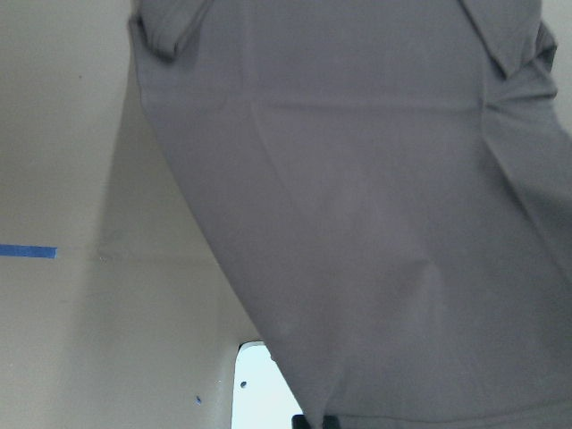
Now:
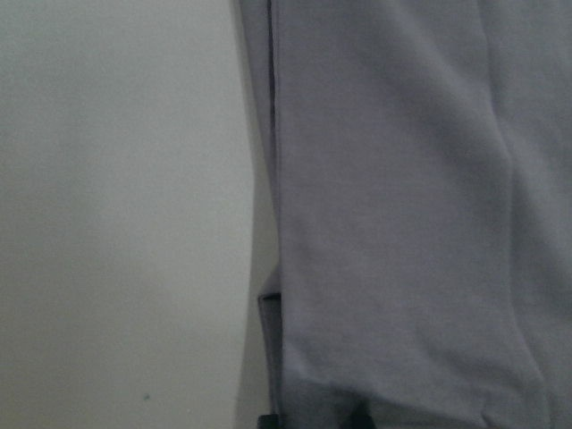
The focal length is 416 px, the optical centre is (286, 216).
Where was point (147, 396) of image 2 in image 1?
[81, 99]
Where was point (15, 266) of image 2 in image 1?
[14, 38]
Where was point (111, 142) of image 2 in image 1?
out of view
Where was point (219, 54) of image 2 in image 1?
out of view
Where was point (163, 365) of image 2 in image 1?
[88, 87]
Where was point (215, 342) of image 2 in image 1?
[112, 79]
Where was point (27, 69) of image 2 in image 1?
out of view
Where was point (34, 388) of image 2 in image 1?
[28, 92]
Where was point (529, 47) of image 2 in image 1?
out of view
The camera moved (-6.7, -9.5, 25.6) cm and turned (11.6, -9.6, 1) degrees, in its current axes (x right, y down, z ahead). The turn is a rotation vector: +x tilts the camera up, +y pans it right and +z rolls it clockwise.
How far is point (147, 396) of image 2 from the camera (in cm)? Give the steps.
In image 1: (81, 99)
Lens distortion: small
Without the rotation = (81, 99) rotated by (-11.6, 9.6, -1) degrees = (166, 193)
Shift in y = 193 - 396 = -203 px
Pixels from centre = 193 - 216 = -23 px
Depth = (focal length * move down - pixels from centre * move ahead) / shift = (416 * (-9.5) - (-23) * 25.6) / (-203) = (-3952 - (-588.8)) / (-203) = -3363.2 / (-203) = 16.6 cm
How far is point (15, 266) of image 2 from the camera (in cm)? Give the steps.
In image 1: (14, 38)
Lens distortion: small
Without the rotation = (14, 38) rotated by (-11.6, 9.6, -1) degrees = (115, 145)
Shift in y = 145 - 266 = -121 px
Pixels from centre = 145 - 216 = -71 px
Depth = (focal length * move down - pixels from centre * move ahead) / shift = (416 * (-9.5) - (-71) * 25.6) / (-121) = (-3952 - (-1817.6)) / (-121) = -2134.4 / (-121) = 17.6 cm
